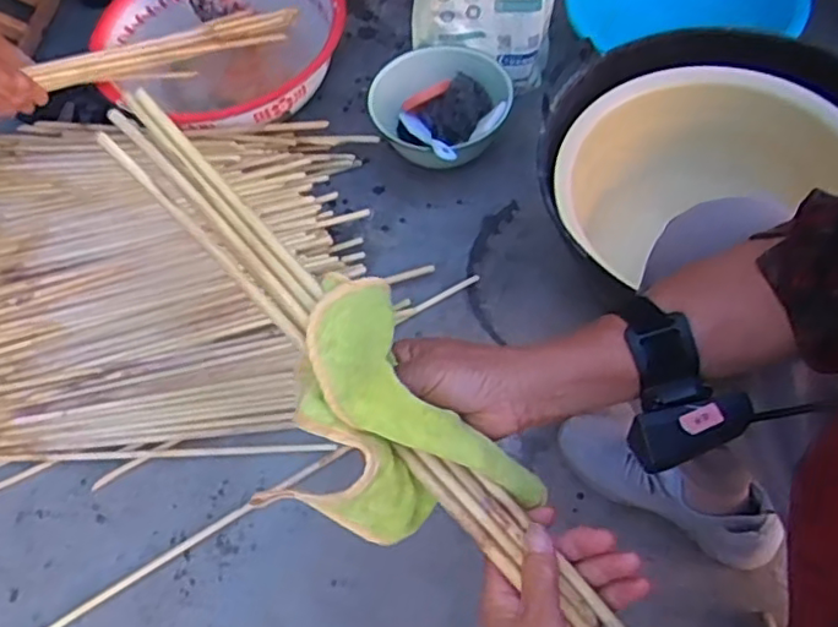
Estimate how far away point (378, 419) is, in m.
0.399
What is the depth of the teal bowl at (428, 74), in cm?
103.6
